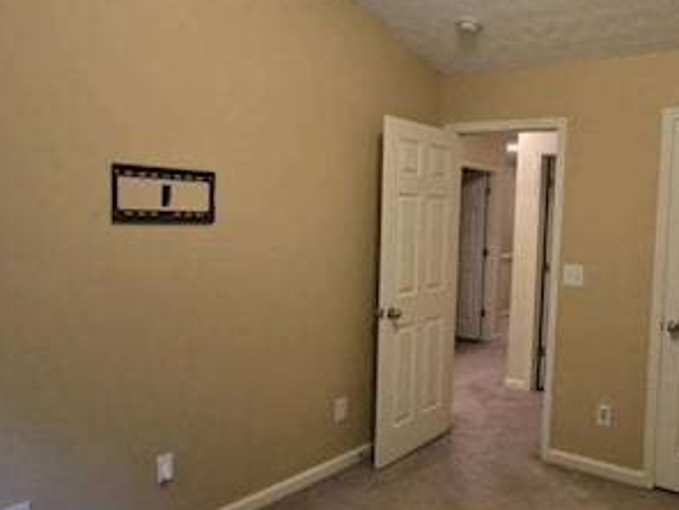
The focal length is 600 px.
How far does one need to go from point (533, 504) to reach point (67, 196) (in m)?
2.39

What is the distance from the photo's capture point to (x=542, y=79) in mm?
3178

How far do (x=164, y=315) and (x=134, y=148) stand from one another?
655mm

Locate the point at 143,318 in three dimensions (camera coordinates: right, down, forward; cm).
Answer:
(-72, 24, 249)

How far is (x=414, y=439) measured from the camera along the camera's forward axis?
11.5 ft

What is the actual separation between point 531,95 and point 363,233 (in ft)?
4.00

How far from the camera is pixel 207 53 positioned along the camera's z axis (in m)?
2.58

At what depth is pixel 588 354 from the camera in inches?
121

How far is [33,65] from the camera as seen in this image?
2160 millimetres

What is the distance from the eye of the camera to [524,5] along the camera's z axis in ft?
8.88

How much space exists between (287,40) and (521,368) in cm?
317

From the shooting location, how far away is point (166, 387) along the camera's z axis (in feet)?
8.49

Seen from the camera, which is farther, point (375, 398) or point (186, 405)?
point (375, 398)

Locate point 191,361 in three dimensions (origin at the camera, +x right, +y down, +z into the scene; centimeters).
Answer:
(-59, 44, 266)

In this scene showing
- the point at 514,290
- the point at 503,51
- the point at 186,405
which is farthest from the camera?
the point at 514,290

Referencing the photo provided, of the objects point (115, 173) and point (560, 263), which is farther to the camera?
point (560, 263)

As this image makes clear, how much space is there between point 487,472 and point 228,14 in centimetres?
258

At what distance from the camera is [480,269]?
6.50 meters

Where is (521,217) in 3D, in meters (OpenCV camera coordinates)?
(1.49, -0.31, 4.65)

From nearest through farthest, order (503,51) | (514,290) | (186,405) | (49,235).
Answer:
1. (49,235)
2. (186,405)
3. (503,51)
4. (514,290)

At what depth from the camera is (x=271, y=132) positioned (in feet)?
9.29

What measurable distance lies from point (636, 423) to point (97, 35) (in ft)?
9.68

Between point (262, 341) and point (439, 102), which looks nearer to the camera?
point (262, 341)
